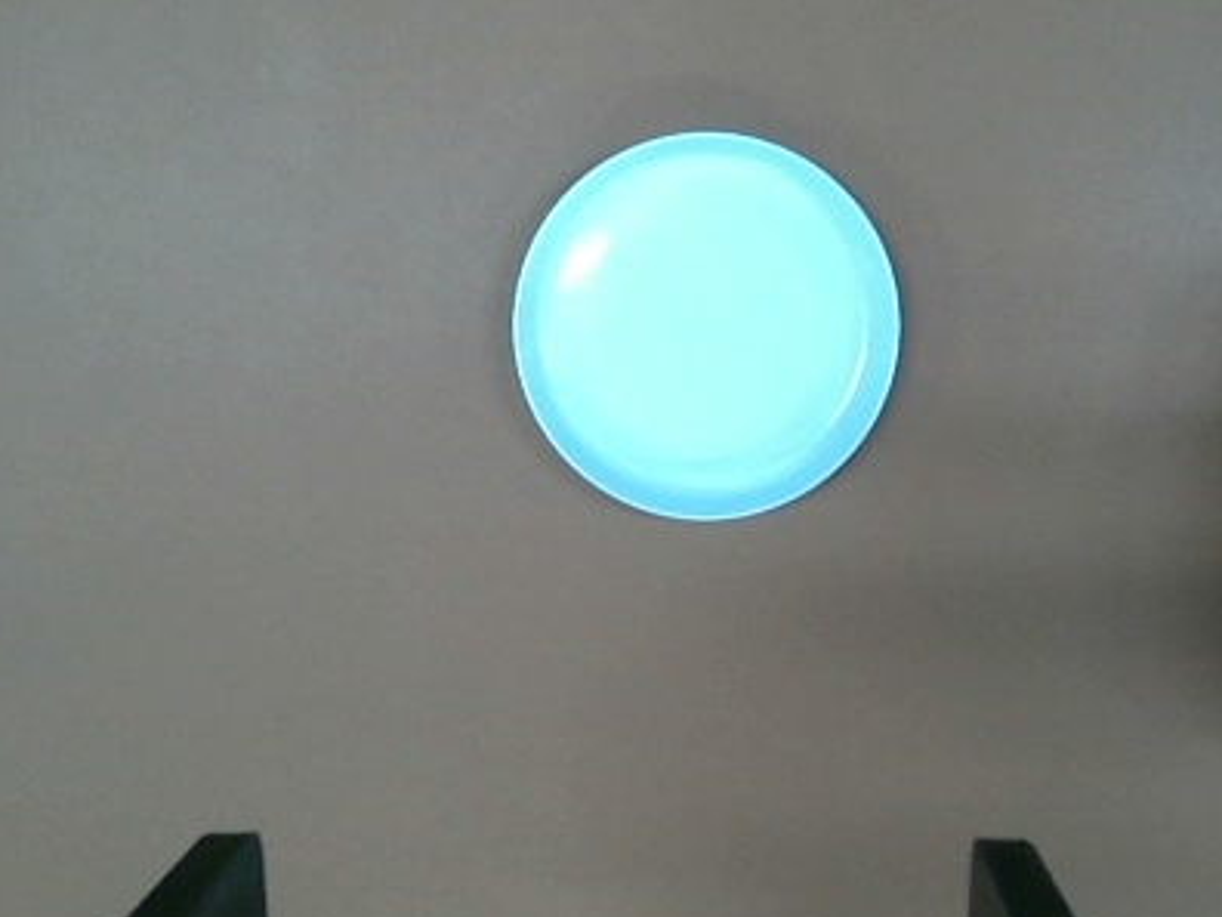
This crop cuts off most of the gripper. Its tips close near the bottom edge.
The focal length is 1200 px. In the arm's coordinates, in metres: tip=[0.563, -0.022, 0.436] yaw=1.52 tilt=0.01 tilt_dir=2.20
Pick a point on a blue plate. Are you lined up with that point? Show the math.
Blue plate: pixel (705, 325)
Spot straight below the gripper: (669, 507)
Gap right in the picture ≈ 0.020 m
Gap up in the picture ≈ 0.089 m
Picture right, in the arm's axes = (cos(yaw), sin(yaw)) = (cos(1.52), sin(1.52)) = (0.051, 0.999)
Picture up, in the arm's axes = (-sin(yaw), cos(yaw)) = (-0.999, 0.051)
Move = gap right * picture right + gap up * picture up = 0.020 * (0.051, 0.999) + 0.089 * (-0.999, 0.051) = (-0.088, 0.025) m
New position = tip + move = (0.563, -0.022) + (-0.088, 0.025) = (0.475, 0.003) m
Length of the move = sqrt((-0.088)^2 + 0.025^2) = 0.091 m
Lined up (within 0.02 m)? 0.091 >= 0.02, so no
